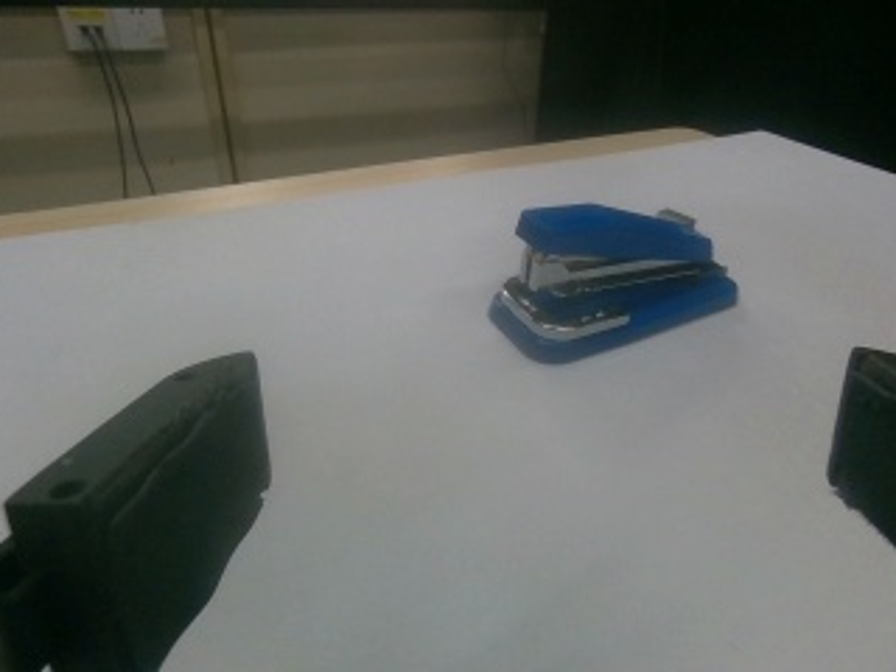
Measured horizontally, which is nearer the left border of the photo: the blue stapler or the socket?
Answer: the socket
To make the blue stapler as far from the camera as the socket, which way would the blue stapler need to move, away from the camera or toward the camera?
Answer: away from the camera
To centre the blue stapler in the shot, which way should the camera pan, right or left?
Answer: right
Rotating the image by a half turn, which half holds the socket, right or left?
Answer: right
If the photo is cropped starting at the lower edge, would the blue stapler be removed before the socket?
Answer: yes
